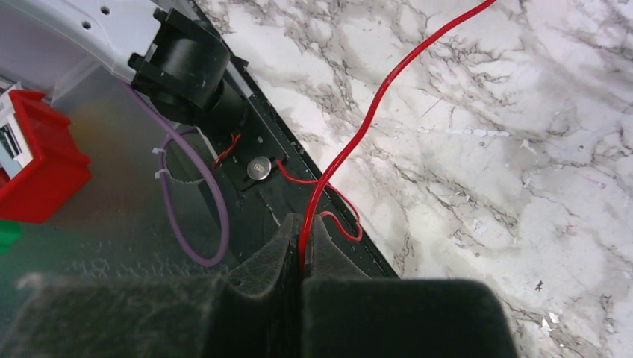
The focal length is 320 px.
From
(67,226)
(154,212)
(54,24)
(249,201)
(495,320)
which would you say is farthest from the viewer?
(67,226)

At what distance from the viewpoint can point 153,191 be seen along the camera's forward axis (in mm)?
417

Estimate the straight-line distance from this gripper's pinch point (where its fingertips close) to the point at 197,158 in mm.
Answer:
170

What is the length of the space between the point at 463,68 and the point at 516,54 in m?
0.05

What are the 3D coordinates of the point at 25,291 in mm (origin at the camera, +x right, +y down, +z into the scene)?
(-394, 149, 430)

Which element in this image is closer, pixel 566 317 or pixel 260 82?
pixel 566 317

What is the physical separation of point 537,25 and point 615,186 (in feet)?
0.60

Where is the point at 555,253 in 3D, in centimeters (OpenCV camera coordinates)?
(20.8, 6.3, 28.0)

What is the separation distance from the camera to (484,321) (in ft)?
0.10

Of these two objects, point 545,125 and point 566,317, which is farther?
point 545,125

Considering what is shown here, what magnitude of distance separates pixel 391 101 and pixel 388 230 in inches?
5.72

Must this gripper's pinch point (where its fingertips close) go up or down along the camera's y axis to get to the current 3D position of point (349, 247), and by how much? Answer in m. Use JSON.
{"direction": "down", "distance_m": 0.049}

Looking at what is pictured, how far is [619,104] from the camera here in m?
0.30

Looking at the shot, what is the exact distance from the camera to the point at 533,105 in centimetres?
32.1

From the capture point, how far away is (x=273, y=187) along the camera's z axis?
37.1 cm

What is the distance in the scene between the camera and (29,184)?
1.304 ft

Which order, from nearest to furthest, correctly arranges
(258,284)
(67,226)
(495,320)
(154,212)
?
(495,320) → (258,284) → (154,212) → (67,226)

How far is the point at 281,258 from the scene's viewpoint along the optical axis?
92 mm

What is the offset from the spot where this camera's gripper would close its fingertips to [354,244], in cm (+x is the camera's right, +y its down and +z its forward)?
(4.2, 4.6, 18.1)

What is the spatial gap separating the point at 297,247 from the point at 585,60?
0.38m

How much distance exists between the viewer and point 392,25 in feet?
1.29

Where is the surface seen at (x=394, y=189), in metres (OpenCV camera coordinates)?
(0.079, 0.008, 0.335)

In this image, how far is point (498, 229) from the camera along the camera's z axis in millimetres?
298

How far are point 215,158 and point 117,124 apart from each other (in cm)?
18.7

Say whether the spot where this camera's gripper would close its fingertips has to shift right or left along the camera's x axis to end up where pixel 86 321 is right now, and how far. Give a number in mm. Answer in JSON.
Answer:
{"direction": "left", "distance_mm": 18}

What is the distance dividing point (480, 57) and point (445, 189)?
0.15 metres

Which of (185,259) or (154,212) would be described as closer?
(185,259)
